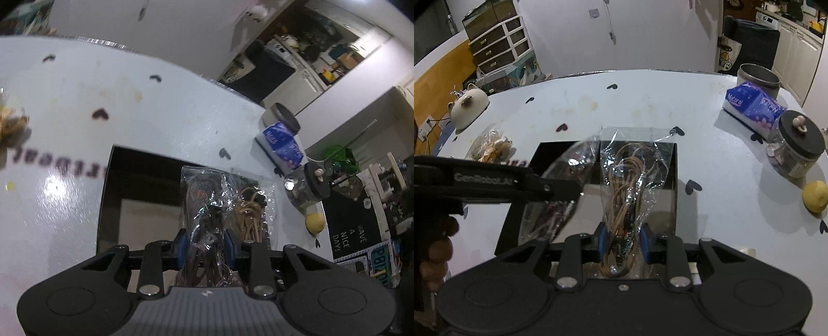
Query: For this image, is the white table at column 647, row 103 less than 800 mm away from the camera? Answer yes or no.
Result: Yes.
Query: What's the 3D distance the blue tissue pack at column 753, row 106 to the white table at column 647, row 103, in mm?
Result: 225
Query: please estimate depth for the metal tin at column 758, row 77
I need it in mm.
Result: 339
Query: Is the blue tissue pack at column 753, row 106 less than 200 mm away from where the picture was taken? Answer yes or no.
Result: No.
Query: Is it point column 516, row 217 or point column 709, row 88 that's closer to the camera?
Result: point column 516, row 217
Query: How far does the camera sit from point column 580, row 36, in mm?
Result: 909
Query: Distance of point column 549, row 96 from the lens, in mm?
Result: 489
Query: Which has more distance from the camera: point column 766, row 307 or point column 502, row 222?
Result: point column 502, row 222
